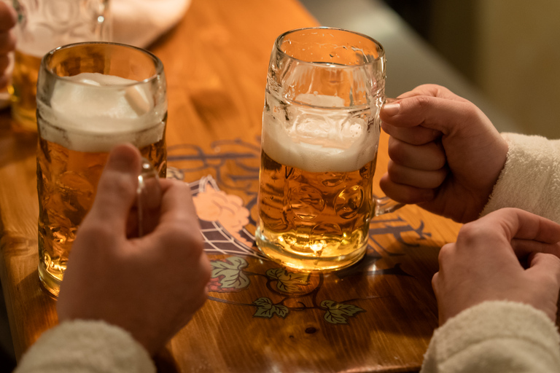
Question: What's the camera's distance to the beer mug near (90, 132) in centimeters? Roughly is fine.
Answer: 61 centimetres

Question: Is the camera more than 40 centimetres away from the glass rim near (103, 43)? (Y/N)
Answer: Y

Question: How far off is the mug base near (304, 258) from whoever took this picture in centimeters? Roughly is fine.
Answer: 73 centimetres

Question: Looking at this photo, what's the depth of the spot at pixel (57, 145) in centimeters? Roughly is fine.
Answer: 63 centimetres

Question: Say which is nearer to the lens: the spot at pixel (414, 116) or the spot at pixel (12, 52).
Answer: the spot at pixel (414, 116)

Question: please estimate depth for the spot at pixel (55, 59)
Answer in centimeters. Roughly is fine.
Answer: 65 centimetres

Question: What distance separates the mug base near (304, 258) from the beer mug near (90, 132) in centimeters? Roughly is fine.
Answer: 22 centimetres

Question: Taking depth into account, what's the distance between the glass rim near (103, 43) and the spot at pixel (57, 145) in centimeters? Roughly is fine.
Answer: 10 centimetres

